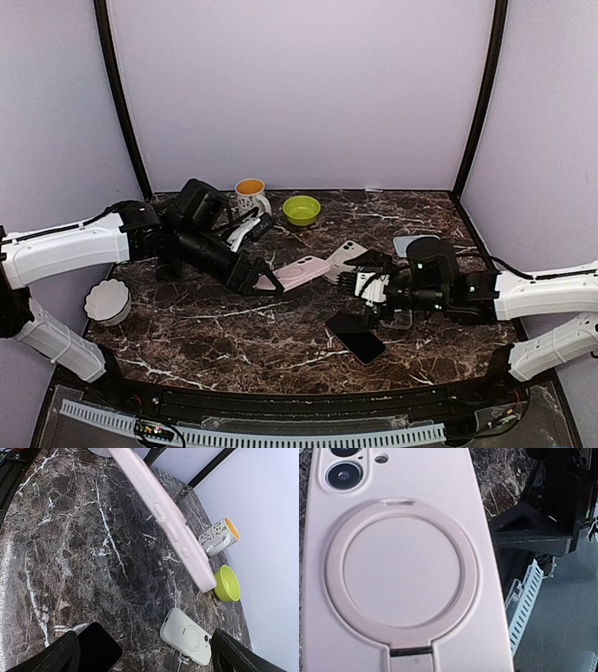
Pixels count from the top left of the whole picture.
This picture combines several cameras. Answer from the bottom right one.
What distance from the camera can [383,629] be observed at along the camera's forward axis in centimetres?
8.6

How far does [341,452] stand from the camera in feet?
0.35

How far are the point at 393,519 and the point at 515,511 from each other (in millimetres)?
166

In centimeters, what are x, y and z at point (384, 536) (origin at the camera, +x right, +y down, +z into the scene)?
(-2.3, -0.9, 9.7)

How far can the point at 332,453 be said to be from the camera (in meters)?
0.10

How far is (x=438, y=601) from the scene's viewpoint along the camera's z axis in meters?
0.09

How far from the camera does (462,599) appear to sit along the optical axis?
9.6cm

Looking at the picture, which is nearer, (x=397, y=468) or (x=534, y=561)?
(x=397, y=468)

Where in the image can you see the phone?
(347, 460)

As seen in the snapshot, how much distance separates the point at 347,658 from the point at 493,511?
0.40m

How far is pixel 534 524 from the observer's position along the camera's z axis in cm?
22.1

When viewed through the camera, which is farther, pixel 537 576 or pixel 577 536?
pixel 537 576

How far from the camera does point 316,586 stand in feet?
0.28

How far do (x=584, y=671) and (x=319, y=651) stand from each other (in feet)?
2.26

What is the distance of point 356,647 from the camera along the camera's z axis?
0.08m

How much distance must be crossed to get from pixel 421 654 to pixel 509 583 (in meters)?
0.37

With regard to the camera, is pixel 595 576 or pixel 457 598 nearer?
pixel 457 598

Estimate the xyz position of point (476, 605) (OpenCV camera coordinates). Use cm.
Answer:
(1.0, 1.6, 9.7)
